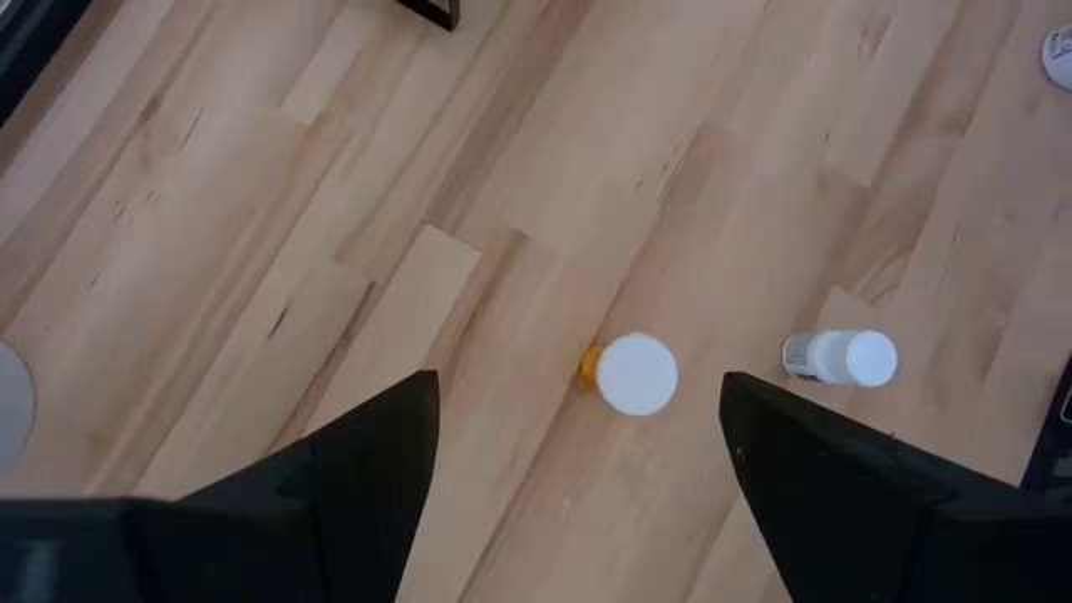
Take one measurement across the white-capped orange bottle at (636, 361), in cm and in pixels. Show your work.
Actual span ≈ 4.5 cm
Endpoints: (608, 403), (654, 337)
Span in pixels = √((654 - 608)² + (403 - 337)²) = 80 px
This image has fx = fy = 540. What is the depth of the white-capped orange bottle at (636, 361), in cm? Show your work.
Distance = focal length · actual span / span in pixels = 540 · 4.5 / 80 = 30.4 cm
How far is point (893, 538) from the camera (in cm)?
6.3
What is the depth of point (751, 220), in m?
0.388
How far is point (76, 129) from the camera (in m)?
0.336
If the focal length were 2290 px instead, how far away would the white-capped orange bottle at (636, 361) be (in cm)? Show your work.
Distance = focal length · actual span / span in pixels = 2290 · 4.5 / 80 = 128.8 cm
